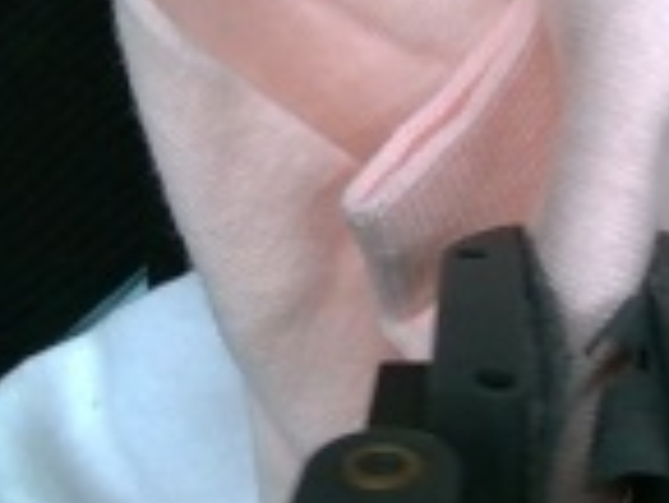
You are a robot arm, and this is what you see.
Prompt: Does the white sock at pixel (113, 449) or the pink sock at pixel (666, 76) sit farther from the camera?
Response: white sock

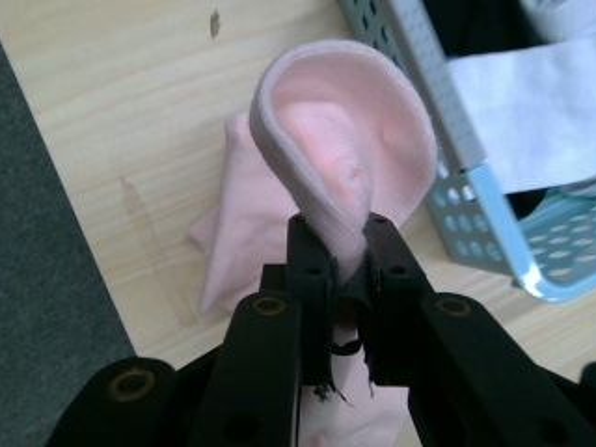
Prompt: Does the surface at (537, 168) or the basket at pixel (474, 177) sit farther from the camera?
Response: surface at (537, 168)

